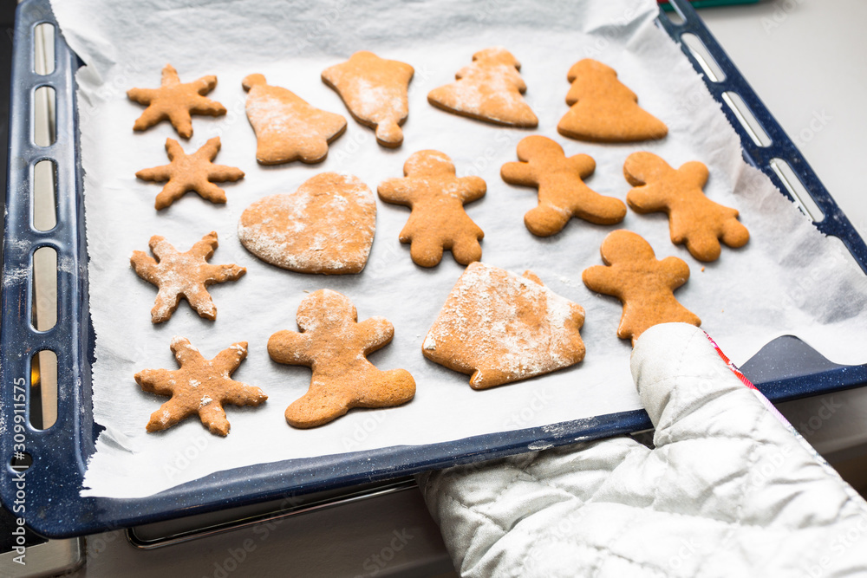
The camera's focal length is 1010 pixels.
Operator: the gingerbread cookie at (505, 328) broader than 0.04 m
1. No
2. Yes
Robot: 2. Yes
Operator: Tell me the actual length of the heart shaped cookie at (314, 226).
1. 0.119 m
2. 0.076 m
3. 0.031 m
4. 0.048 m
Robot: 2. 0.076 m
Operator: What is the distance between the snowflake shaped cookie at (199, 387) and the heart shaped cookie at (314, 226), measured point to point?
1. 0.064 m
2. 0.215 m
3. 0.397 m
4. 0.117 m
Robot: 4. 0.117 m
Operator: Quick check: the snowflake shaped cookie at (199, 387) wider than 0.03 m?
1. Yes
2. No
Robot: 1. Yes
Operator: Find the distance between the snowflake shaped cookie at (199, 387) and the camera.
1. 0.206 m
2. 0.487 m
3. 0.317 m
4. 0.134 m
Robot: 2. 0.487 m
